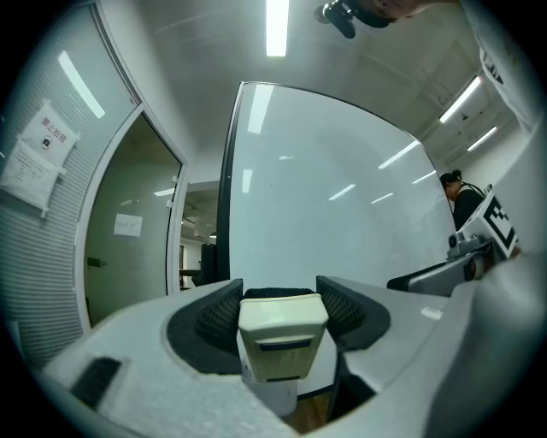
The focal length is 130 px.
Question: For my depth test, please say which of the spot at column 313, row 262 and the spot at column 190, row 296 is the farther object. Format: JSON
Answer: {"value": "spot at column 313, row 262"}

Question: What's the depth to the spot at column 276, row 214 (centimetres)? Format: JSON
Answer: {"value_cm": 21.3}

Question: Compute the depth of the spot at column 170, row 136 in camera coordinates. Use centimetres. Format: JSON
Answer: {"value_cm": 107.8}

